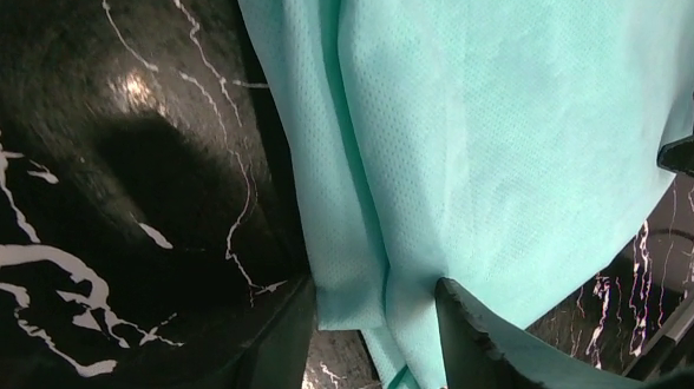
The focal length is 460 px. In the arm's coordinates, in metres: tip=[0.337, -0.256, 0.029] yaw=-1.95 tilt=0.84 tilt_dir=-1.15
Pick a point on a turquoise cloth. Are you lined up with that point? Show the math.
Turquoise cloth: pixel (480, 96)
Where the gripper would land if lowered vertically: (367, 286)
Offset right in the image: about 0.061 m
Offset up in the image: about 0.061 m
Image right, in the arm's axes = (cos(yaw), sin(yaw)) = (cos(-1.95), sin(-1.95)) = (-0.370, -0.929)
Image up, in the arm's axes = (-sin(yaw), cos(yaw)) = (0.929, -0.370)
Move = offset right * image right + offset up * image up = 0.061 * (-0.370, -0.929) + 0.061 * (0.929, -0.370) = (0.034, -0.079) m
Target = tip + move = (0.337, -0.256) + (0.034, -0.079) = (0.371, -0.335) m
Length of the move = sqrt(0.034^2 + (-0.079)^2) = 0.086 m
Lined up (within 0.02 m)? 0.086 >= 0.02, so no
